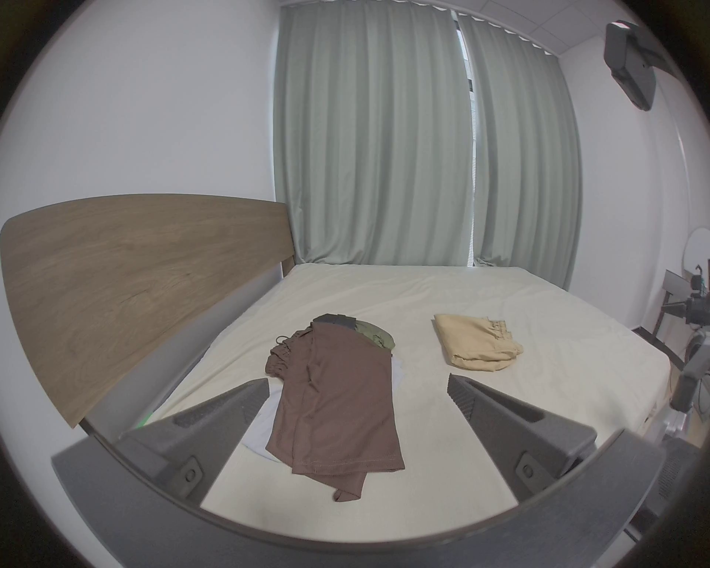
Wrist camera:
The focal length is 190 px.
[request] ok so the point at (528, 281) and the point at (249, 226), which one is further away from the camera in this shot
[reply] the point at (528, 281)
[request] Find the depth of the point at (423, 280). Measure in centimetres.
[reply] 110.8 cm
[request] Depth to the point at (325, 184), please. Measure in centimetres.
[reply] 128.4 cm
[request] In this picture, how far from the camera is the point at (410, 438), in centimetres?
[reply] 28.9 cm
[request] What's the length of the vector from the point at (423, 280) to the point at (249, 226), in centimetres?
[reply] 99.7 cm
